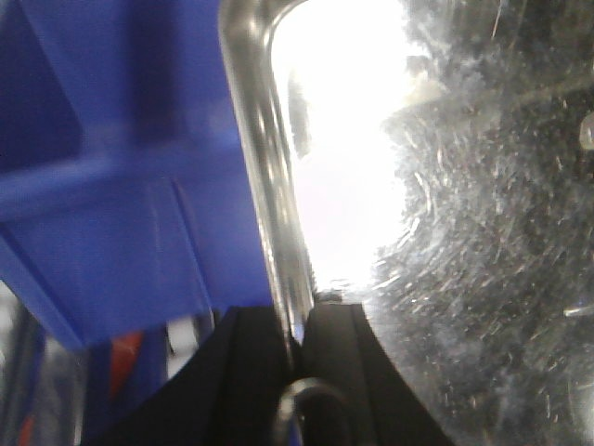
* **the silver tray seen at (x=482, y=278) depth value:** 0.17m
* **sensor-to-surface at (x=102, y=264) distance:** 0.32m
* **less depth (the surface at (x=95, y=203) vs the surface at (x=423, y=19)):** the surface at (x=423, y=19)
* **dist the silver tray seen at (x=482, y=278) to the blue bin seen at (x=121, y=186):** 0.20m
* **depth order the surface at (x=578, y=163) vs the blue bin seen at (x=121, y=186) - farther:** the blue bin seen at (x=121, y=186)
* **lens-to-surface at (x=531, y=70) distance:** 0.15m
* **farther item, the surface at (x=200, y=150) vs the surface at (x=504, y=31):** the surface at (x=200, y=150)
